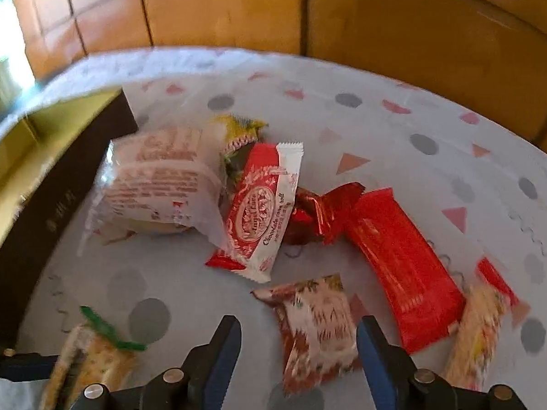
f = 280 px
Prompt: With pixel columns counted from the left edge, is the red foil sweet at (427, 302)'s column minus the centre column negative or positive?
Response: Positive.

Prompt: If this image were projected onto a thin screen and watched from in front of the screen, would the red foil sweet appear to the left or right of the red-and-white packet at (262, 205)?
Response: Right.

